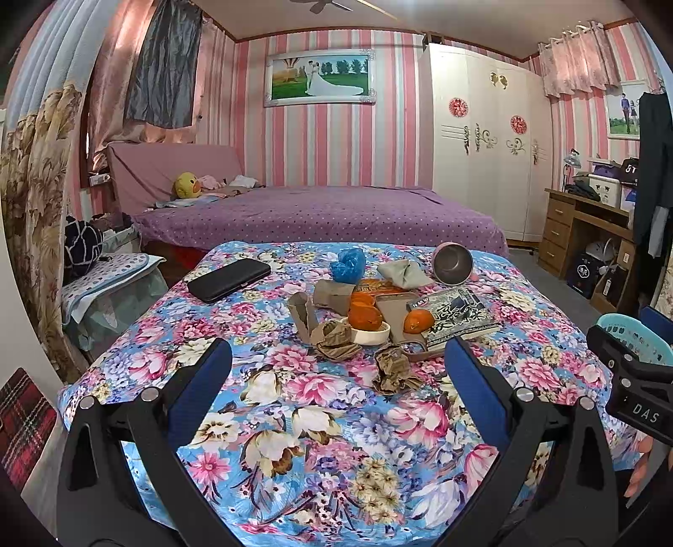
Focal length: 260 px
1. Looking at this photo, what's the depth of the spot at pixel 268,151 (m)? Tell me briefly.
Somewhere near 2.88 m.
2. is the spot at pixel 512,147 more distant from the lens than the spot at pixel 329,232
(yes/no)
Yes.
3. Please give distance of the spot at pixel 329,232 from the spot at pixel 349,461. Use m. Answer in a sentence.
It comes to 1.04 m.
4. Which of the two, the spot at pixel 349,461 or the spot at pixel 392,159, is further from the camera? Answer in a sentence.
I'd go with the spot at pixel 392,159.
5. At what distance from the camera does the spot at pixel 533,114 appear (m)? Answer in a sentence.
I'd say 1.88 m.
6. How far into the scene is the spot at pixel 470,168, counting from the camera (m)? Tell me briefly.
About 2.22 m from the camera.
